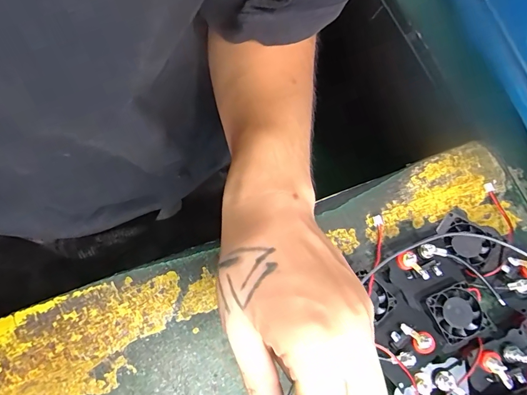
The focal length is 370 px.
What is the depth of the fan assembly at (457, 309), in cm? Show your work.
Edges: (447, 287), (470, 339)
Physical size: about 4.7 cm
Size in the image = sqrt((470 - 447)^2 + (339 - 287)^2) = 57 px
Distance from the camera = focal length * physical size / size in the image = 370 * 4.7 / 57 = 30.5 cm
